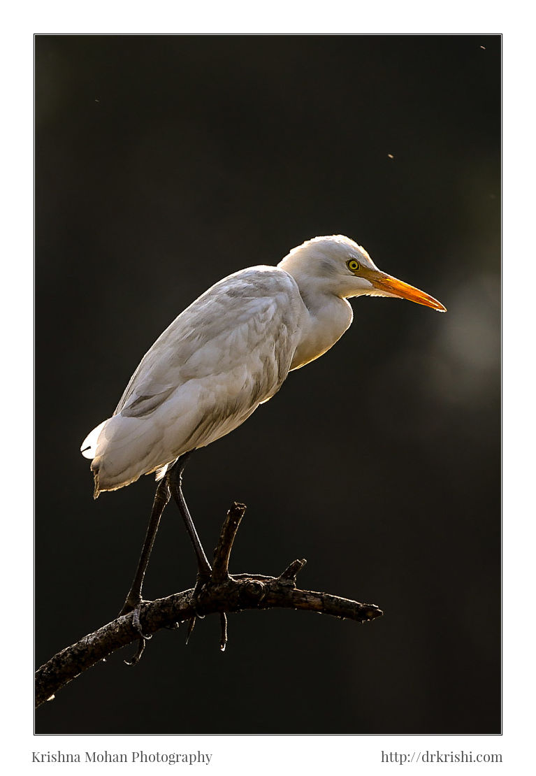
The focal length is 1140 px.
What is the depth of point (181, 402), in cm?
85.4
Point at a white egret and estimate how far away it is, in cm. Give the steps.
Pixel: (230, 365)
Edges: (96, 496), (357, 245)
Span in pixels = sqrt((357 - 96)^2 + (496 - 245)^2) = 362 px
Physical span ≈ 28.6 cm
Depth = focal length * physical span / span in pixels = 1140 * 28.6 / 362 = 90.1 cm
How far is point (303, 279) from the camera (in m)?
0.973
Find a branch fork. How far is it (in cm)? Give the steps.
Pixel: (196, 607)
Edges: (35, 672), (373, 605)
Span in pixels = sqrt((373 - 35)^2 + (672 - 605)^2) = 345 px
Physical span ≈ 24.1 cm
Depth = focal length * physical span / span in pixels = 1140 * 24.1 / 345 = 79.6 cm
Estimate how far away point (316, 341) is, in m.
0.977
